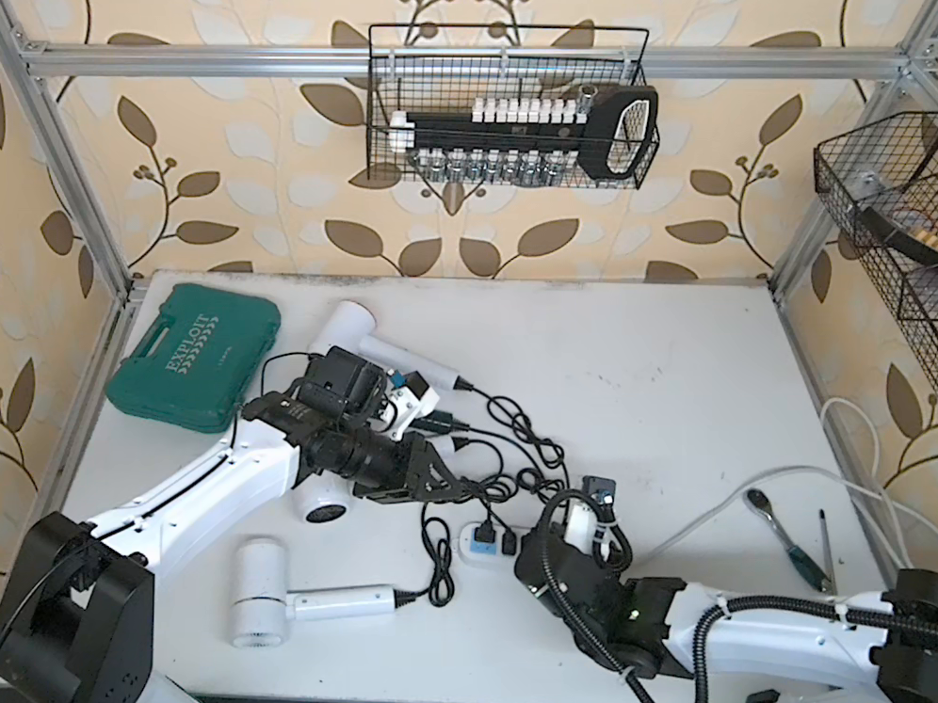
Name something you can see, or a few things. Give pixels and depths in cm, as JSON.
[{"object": "black white socket set", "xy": [613, 134], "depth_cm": 85.7}, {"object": "green plastic tool case", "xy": [193, 360], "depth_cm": 105.6}]
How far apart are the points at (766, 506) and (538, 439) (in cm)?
31.4
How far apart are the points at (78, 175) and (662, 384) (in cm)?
98.0
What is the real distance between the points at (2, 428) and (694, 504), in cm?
95.3
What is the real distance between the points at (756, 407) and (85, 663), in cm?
96.5
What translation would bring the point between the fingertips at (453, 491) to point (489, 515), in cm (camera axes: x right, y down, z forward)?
4.9, 4.2, 6.4
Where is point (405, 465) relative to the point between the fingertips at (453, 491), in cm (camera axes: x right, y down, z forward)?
-5.5, -4.4, -8.1
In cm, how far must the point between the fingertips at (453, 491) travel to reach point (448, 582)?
15.5
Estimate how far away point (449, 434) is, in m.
1.007
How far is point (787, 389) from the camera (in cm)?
108.6
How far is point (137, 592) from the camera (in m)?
0.433
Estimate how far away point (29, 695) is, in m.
0.453
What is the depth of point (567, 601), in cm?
64.3
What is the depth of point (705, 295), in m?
1.224
